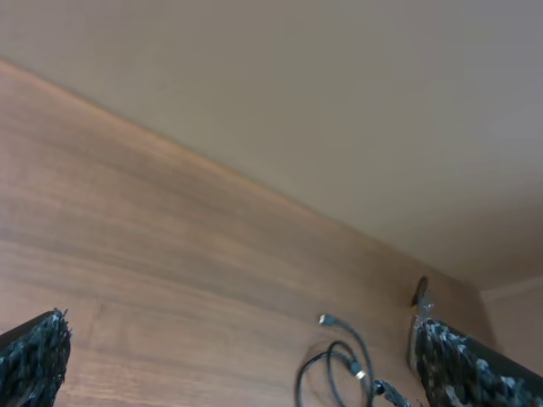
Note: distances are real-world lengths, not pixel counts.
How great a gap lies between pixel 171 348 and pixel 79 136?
0.305m

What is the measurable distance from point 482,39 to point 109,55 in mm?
475

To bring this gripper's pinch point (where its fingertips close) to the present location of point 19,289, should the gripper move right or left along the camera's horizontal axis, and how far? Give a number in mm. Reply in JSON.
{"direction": "left", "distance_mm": 246}

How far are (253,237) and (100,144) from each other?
26.8 centimetres

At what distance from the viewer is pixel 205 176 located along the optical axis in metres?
0.591

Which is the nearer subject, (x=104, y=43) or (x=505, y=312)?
(x=104, y=43)

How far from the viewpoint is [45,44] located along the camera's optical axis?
458mm

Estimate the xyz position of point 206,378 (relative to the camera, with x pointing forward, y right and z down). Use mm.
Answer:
(426, -77, 206)

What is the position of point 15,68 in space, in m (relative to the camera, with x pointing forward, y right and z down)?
(0.472, -0.347, -0.183)

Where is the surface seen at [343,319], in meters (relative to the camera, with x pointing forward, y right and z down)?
(0.625, 0.120, 0.195)

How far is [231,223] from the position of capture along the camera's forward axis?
57.5 cm

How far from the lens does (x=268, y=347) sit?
50.3 centimetres

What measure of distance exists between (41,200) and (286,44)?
1.159ft

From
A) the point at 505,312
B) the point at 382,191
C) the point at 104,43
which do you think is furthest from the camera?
the point at 505,312

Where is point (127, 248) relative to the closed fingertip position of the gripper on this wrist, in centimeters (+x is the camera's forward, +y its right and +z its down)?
(35.0, -17.3, 2.2)

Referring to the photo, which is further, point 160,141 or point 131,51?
point 160,141

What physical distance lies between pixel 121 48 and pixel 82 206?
0.695 ft

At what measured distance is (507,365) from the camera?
0.071 m

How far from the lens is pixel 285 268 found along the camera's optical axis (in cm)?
60.1

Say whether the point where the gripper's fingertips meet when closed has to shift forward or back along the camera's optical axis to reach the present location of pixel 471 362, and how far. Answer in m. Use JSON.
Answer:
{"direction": "back", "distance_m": 0.018}

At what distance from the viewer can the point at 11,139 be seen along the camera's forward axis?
0.421 metres

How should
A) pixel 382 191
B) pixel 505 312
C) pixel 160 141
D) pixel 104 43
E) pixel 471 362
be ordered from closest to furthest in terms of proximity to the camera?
pixel 471 362, pixel 104 43, pixel 160 141, pixel 382 191, pixel 505 312

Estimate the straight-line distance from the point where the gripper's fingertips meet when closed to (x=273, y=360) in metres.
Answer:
0.439

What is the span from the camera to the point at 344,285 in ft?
2.206

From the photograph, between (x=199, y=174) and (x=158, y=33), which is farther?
(x=199, y=174)

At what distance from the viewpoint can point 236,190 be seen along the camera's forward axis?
0.622m

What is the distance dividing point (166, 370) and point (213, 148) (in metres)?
0.348
